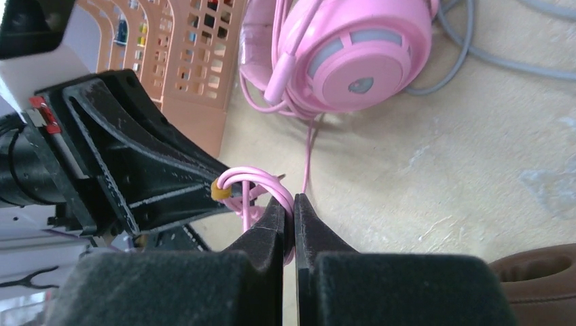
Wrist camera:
Could you estimate how far point <327, 201> is from the camera (cm)?
28.4 cm
How far away does point <357, 22> sit from the point where this was shot (cm)?
16.4 cm
Quick one: depth of point <359, 214> (cm)?
26.0 cm
Depth estimate for point <336, 45>, please. Measure in cm.
17.5 cm
What's the length of the vector from point <357, 22> to point <263, 152> (cm)?
21.1 cm
Under 20 cm from the camera, point <223, 109>? (Y/N)
N
